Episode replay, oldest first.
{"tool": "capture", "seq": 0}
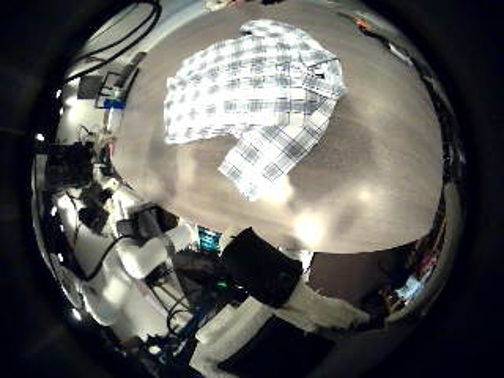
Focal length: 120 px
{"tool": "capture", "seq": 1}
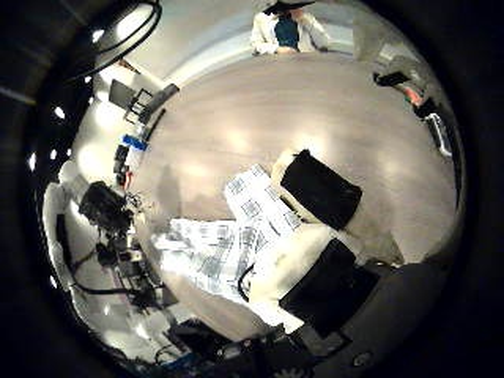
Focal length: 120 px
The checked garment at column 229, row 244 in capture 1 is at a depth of 21.1 cm.
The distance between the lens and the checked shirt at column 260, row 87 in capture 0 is 22.8 cm.
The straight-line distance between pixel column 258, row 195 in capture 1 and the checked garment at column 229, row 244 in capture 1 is 11.5 cm.
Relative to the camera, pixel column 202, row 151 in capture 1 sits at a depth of 39.3 cm.
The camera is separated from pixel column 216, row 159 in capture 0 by 30.3 cm.
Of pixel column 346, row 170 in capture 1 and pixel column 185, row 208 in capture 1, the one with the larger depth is pixel column 185, row 208 in capture 1.
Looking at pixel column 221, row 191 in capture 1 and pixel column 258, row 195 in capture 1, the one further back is pixel column 221, row 191 in capture 1.
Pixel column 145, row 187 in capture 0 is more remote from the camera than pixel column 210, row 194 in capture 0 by 13.9 cm.
